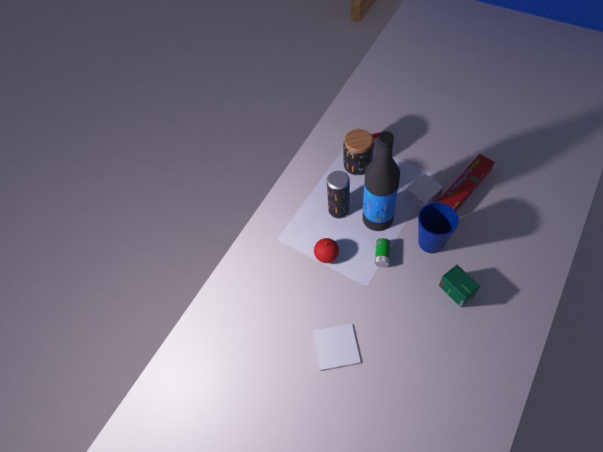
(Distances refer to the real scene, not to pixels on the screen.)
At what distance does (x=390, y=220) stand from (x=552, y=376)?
3.234 ft

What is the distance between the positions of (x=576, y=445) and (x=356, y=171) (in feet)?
3.827

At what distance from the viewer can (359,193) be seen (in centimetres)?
126.8

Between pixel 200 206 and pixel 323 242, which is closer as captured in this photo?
pixel 323 242

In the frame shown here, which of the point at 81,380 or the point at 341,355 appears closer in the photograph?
the point at 341,355

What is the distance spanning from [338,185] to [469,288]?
0.363 metres

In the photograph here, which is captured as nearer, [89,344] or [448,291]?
[448,291]

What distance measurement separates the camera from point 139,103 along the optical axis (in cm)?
254.9

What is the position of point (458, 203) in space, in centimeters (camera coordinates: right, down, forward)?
(37.8, -5.4, 118.8)

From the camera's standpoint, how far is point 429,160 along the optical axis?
1.306 m

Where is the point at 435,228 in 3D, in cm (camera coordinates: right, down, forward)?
(31.9, 0.6, 117.8)

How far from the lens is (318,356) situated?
1.055 m

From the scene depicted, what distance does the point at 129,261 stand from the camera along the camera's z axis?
2.068 meters

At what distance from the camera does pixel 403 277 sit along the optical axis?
1138 millimetres

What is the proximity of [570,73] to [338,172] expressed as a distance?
81.5 cm

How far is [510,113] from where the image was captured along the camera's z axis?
1.367 metres

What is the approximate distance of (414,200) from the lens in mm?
1235

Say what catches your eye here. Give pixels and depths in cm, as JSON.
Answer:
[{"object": "battery", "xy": [382, 252], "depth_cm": 113.8}, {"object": "can", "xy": [338, 193], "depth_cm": 113.7}, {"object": "tile", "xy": [336, 346], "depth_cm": 106.3}, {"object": "box", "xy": [423, 190], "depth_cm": 121.9}]
